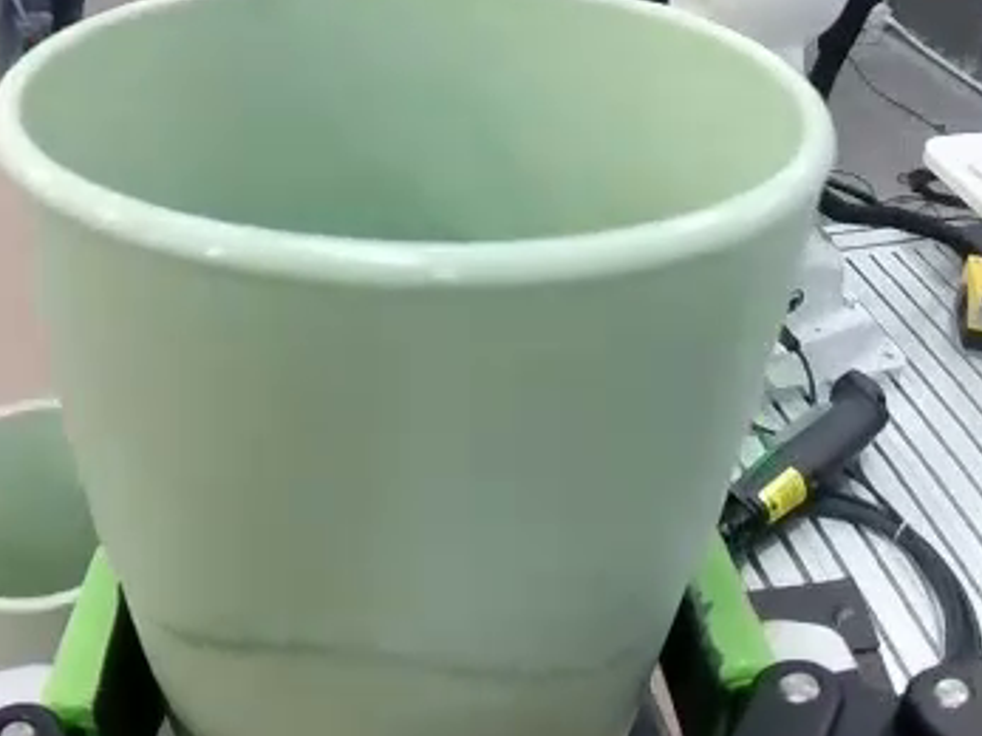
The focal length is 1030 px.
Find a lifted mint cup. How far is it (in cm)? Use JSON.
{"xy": [411, 377], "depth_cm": 6.7}
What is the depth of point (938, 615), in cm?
59.4
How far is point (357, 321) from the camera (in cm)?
6.5
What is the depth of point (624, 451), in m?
0.075
